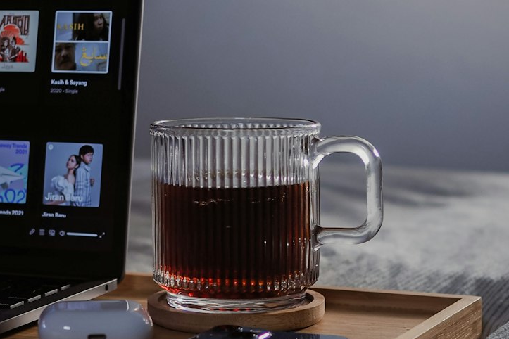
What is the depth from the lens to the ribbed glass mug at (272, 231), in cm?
71.6
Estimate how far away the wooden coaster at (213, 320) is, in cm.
70.0
